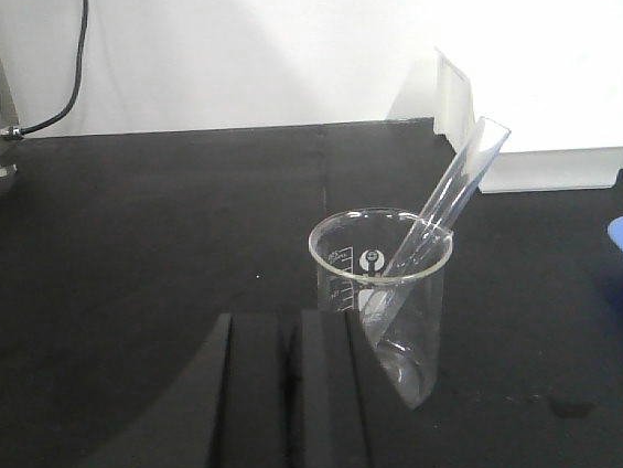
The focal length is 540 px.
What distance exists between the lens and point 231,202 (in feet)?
1.860

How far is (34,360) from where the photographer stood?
0.366 m

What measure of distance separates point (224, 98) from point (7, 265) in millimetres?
400

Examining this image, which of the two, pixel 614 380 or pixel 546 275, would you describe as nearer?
pixel 614 380

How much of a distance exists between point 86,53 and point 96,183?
235mm

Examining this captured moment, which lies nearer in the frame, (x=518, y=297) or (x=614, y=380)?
(x=614, y=380)

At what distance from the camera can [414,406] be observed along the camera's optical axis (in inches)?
12.39

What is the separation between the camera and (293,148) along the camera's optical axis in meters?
0.699

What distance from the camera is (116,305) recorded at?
1.366 feet

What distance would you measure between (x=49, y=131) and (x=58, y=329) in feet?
1.640

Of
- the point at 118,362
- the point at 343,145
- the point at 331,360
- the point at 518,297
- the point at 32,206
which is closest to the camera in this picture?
the point at 331,360

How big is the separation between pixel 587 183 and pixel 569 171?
0.025 m

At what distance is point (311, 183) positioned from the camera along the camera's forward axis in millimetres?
598

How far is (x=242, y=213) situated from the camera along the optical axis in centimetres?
54.2

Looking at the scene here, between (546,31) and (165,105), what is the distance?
0.532 m

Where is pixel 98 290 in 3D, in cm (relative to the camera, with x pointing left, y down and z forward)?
(17.1, 4.6, 43.4)

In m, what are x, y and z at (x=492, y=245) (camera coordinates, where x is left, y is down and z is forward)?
(-0.152, 0.010, 0.466)

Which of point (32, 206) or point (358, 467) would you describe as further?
point (32, 206)

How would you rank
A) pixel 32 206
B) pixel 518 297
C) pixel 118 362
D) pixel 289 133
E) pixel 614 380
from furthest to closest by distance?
1. pixel 289 133
2. pixel 32 206
3. pixel 518 297
4. pixel 118 362
5. pixel 614 380

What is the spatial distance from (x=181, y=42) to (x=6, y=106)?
9.45 inches

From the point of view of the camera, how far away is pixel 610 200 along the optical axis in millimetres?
526

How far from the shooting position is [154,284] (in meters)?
0.439

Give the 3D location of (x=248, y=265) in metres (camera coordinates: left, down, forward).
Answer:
(0.053, 0.027, 0.457)
